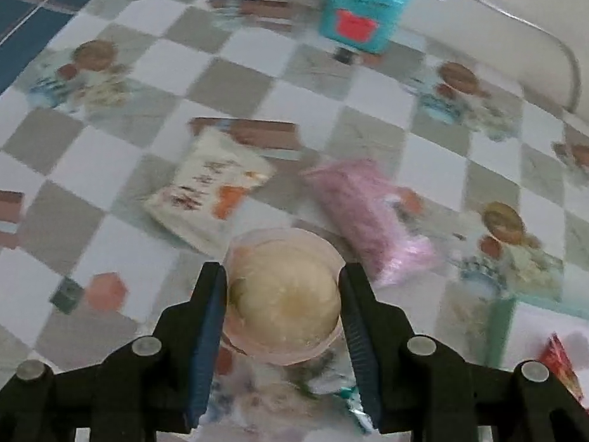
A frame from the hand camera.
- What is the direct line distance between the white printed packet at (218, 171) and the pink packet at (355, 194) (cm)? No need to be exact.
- 10 cm.
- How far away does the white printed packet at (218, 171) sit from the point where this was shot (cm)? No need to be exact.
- 29 cm.
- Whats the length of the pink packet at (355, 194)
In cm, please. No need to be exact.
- 10 cm.
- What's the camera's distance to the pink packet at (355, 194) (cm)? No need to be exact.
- 27 cm.
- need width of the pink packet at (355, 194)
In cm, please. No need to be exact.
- 5 cm.
